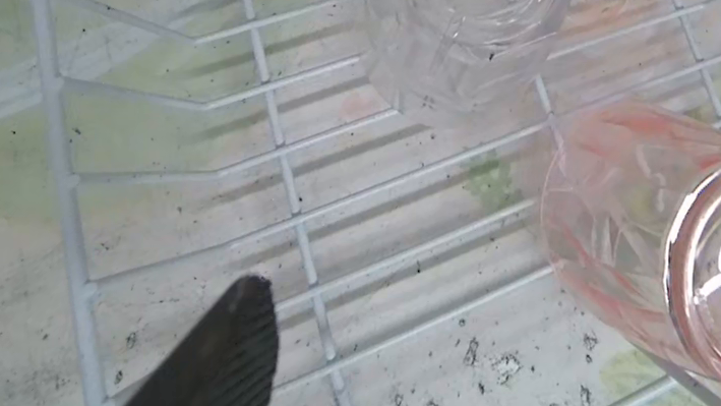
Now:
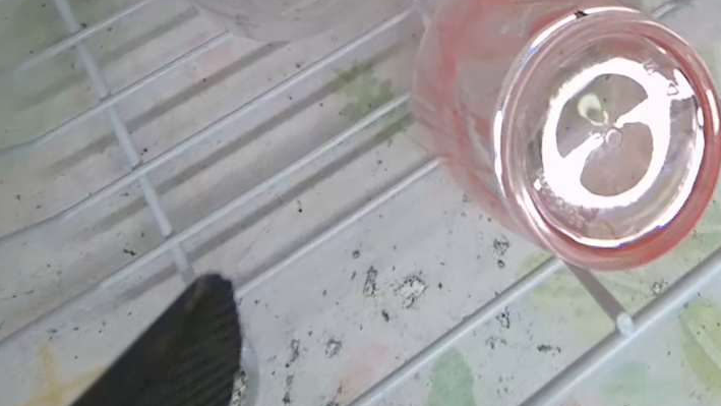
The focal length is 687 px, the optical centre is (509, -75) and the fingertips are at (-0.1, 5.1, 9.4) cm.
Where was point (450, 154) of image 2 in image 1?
[571, 255]
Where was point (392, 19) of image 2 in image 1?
[531, 127]
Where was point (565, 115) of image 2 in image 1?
[717, 247]
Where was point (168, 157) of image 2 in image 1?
[325, 210]
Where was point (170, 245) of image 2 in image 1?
[314, 293]
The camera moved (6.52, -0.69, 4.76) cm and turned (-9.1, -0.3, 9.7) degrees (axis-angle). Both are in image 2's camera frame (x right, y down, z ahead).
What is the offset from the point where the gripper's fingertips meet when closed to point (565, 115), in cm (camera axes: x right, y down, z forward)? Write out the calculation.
In image 1: (717, 247)
Lens distortion: small
Corrected for the turn = (717, 247) rotated by (9.1, 0.3, -9.7) degrees = (749, 86)
Shift in x = 749 − 565 = 184 px
Pixels from centre = 749 − 509 = 240 px
Depth = (focal length × move right − pixels from centre × move ahead) / shift = (687 × 6.52 − 240 × 4.76) / 184 = (4479.24 − 1142.4) / 184 = 3336.84 / 184 = 18.1 cm
Right of the camera ≈ 1.5 cm
Down from the camera ≈ 4.7 cm
Offset = (right, down, depth) − fingertips = (1.5, 4.7, 18.1) − (-0.1, 5.1, 9.4) = (1.6, -0.4, 8.7) cm
Between the fingers? no
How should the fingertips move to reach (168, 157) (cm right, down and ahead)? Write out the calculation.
In image 1: (325, 210)
Lens distortion: small
Corrected for the turn = (325, 210) rotated by (9.1, 0.3, -9.7) degrees = (377, 114)
Shift in x = 377 − 168 = 209 px
Pixels from centre = 377 − 509 = -132 px
Depth = (focal length × move right − pixels from centre × move ahead) / shift = (687 × 6.52 − (-132) × 4.76) / 209 = (4479.24 − (-628.32)) / 209 = 5107.56 / 209 = 24.4 cm
Right of the camera ≈ -12.1 cm
Down from the camera ≈ 7.7 cm
Offset = (right, down, depth) − fingertips = (-12.1, 7.7, 24.4) − (-0.1, 5.1, 9.4) = (-12.0, 2.6, 15.0) cm
Between the fingers? no
